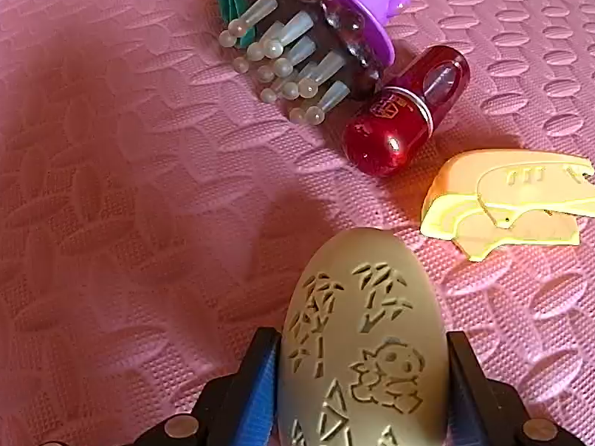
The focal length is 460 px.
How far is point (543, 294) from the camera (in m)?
0.150
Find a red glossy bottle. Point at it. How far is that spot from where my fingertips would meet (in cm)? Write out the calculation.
Where the fingertips would meet: at (364, 345), depth ≈ 12.9 cm
Red glossy bottle: at (384, 136), depth ≈ 15.1 cm
Forward = object depth - fingertip depth = 15.1 - 12.9 = 2.2 cm
Right of the fingertips ≈ 0.7 cm
Down from the fingertips ≈ -6.4 cm
Straight-line distance = √(forward² + right² + down²) = √(2.2² + 0.7² + (-6.4)²) = 6.8 cm
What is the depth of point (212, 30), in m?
0.210
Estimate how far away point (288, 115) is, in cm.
18.2
